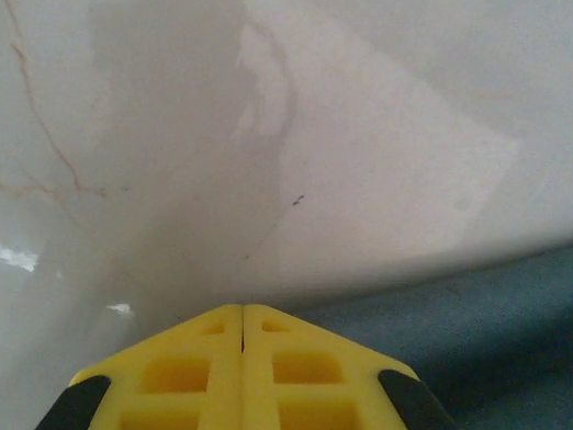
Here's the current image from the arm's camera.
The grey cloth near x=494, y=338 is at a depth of 4 in.
